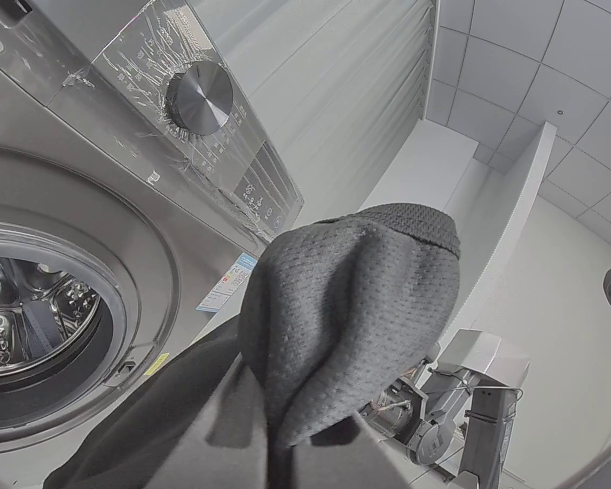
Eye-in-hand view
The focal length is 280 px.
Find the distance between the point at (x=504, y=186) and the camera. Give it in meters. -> Approximately 2.45 meters.
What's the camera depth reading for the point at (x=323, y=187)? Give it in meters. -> 1.71 meters, roughly.
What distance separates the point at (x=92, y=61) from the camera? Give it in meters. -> Looks like 0.11 meters.
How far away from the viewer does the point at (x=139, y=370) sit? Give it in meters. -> I'd say 0.36 meters.
